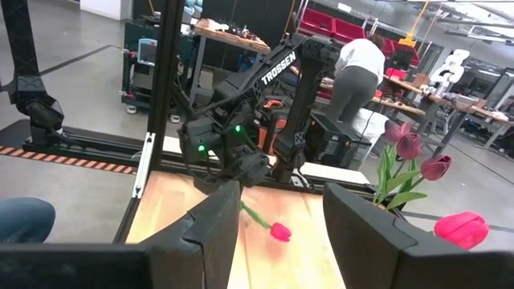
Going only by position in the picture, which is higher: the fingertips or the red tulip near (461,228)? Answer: In the picture, the fingertips appear higher than the red tulip near (461,228).
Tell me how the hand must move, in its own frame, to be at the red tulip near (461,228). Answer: Using the gripper's own axes, the move from the fingertips to the red tulip near (461,228) is 19.4 centimetres to the right, 11.4 centimetres down and 11.8 centimetres forward.
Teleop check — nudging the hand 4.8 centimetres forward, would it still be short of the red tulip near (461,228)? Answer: yes
